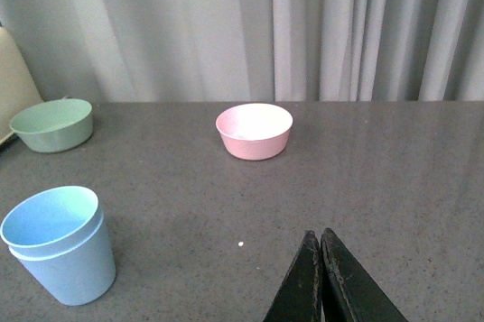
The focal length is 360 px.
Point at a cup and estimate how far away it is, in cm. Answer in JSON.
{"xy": [55, 231], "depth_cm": 35.0}
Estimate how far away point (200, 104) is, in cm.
73.0
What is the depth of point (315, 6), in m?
0.648
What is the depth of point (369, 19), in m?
0.634
